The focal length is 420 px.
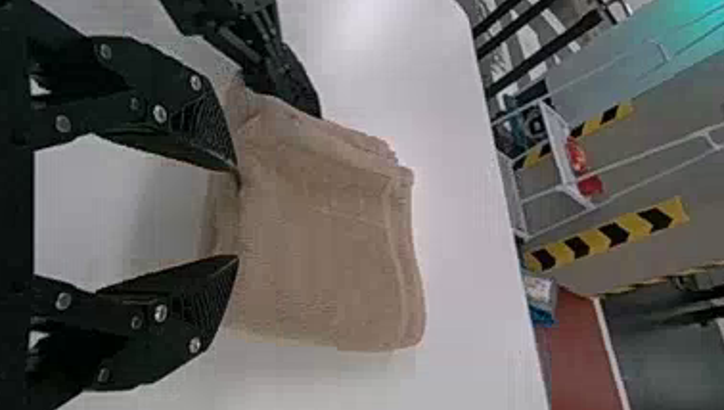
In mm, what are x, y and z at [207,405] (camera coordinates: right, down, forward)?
(-95, 124, 259)

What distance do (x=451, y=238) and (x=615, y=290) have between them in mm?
2516

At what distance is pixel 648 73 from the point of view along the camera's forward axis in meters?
1.95

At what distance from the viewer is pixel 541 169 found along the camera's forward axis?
2.37 meters

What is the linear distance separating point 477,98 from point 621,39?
6.805ft

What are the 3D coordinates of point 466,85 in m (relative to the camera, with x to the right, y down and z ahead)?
(0.179, -0.204, 0.704)

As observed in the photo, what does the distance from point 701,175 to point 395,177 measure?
1.97m

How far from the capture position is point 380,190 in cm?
35.4

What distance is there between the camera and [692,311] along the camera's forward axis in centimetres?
444.6

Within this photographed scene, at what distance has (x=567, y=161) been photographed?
1.97 meters

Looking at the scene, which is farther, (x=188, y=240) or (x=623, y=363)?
(x=623, y=363)

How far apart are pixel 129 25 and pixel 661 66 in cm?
226.3

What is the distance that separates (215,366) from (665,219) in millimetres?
2111

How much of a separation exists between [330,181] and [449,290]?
0.21 m

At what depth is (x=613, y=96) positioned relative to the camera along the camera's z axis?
214.0 cm

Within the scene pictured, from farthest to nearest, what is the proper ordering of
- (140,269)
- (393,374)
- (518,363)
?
1. (518,363)
2. (393,374)
3. (140,269)

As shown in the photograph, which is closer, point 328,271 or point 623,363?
point 328,271

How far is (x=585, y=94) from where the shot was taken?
7.462 ft

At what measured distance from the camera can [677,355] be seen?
136.54 inches

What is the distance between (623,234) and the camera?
1.92 m

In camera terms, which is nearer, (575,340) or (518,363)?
(518,363)

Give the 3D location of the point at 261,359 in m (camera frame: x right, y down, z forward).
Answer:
(-0.070, 0.108, 0.292)

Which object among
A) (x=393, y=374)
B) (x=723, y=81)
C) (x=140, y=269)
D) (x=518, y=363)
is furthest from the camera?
(x=723, y=81)
